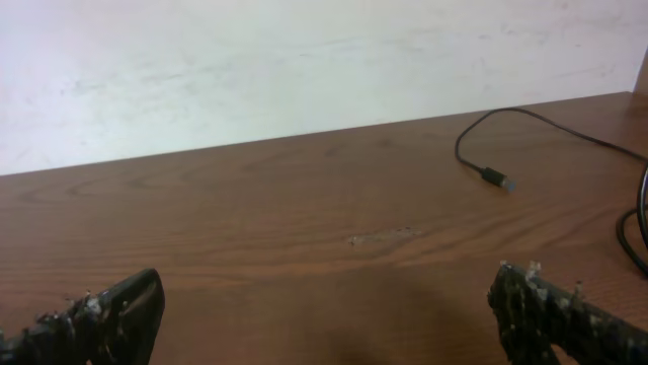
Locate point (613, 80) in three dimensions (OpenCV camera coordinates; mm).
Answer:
(521, -179, 581)

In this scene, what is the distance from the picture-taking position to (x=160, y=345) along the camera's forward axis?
282mm

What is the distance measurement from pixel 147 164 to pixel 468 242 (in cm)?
55.2

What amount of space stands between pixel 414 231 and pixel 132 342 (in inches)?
12.41

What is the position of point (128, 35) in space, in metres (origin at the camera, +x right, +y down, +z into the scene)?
(-0.310, -0.233, 0.523)

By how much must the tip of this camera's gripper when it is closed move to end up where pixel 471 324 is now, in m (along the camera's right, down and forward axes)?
(0.119, 0.079, 0.164)

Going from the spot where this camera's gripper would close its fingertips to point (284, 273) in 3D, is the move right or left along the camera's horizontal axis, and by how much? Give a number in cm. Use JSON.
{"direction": "left", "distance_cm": 3.7}

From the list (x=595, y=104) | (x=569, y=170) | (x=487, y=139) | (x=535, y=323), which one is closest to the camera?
(x=535, y=323)

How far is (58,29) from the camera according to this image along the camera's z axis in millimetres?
517

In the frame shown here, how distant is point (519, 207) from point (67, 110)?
0.73 meters

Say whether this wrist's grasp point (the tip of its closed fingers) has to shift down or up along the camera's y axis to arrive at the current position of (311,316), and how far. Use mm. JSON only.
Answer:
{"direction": "down", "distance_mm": 83}

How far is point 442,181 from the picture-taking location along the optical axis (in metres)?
0.43

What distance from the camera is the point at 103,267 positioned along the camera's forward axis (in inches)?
14.89

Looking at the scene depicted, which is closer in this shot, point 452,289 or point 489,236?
point 452,289

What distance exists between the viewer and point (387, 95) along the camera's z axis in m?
0.58

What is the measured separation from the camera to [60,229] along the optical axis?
459 mm

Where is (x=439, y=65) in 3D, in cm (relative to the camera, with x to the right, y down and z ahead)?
(20.4, -19.8, 56.1)

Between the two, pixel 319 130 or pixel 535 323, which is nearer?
pixel 535 323

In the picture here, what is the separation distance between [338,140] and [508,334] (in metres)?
0.50

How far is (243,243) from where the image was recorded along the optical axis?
1.246 feet

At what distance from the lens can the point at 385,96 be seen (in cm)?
58.6

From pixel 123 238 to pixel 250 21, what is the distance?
37.0cm

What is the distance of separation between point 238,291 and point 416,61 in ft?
1.51

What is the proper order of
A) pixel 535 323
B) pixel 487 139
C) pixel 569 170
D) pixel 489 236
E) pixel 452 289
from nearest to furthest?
pixel 535 323, pixel 452 289, pixel 489 236, pixel 569 170, pixel 487 139

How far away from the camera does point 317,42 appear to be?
1.761ft

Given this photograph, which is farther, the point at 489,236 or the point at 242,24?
the point at 242,24

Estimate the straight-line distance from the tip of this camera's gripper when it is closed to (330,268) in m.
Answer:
0.24
